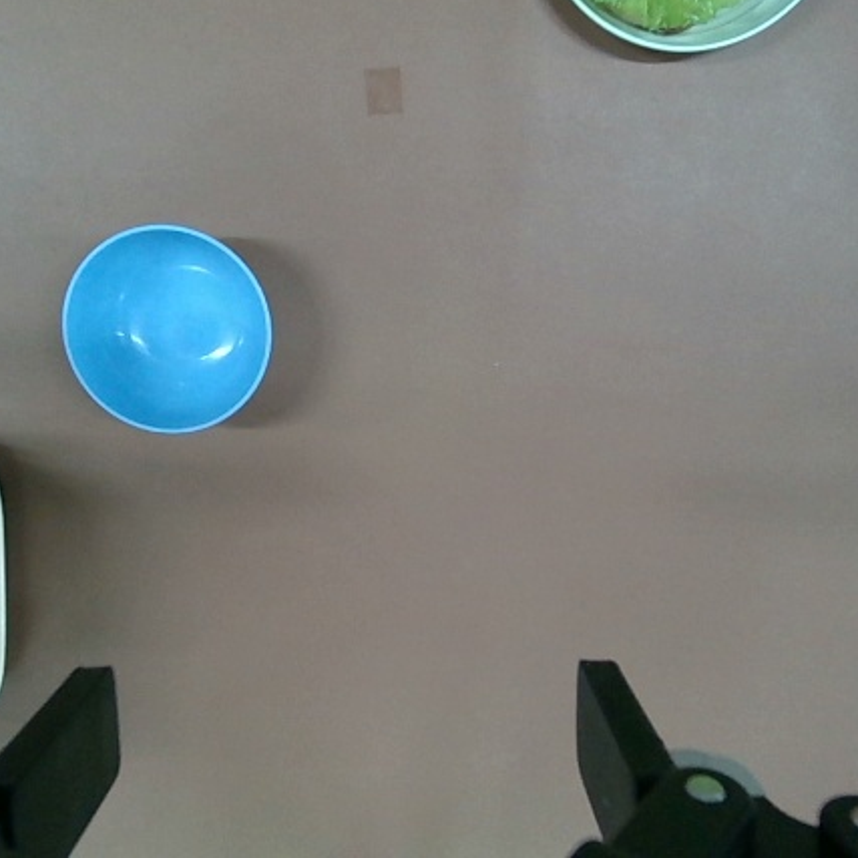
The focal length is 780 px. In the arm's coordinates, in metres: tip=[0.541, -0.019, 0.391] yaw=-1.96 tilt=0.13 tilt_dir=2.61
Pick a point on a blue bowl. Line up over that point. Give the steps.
Blue bowl: pixel (167, 326)
Spot straight below the gripper: (395, 351)
Offset right in the image ≈ -0.159 m
Offset up in the image ≈ 0.021 m
Image right, in the arm's axes = (cos(yaw), sin(yaw)) = (cos(-1.96), sin(-1.96)) = (-0.379, -0.925)
Image up, in the arm's axes = (-sin(yaw), cos(yaw)) = (0.925, -0.379)
Move = offset right × image right + offset up × image up = -0.159 × (-0.379, -0.925) + 0.021 × (0.925, -0.379) = (0.080, 0.139) m
Goal = tip + move = (0.541, -0.019) + (0.080, 0.139) = (0.621, 0.120) m
Distance to move = √(0.080² + 0.139²) = 0.160 m
Lined up before the move (within 0.02 m)? 0.160 ≥ 0.02, so no
